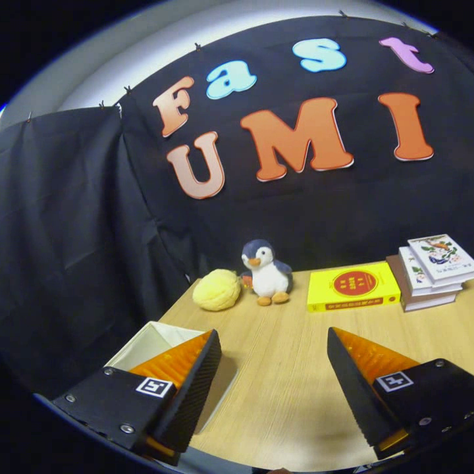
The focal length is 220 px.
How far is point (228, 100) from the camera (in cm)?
65.1
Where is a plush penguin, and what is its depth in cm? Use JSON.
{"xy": [270, 270], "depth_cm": 64.6}
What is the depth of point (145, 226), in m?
1.011
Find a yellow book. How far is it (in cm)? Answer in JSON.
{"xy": [360, 285], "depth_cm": 56.4}
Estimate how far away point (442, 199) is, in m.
0.574
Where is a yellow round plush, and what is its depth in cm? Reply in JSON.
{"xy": [217, 288], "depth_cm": 64.6}
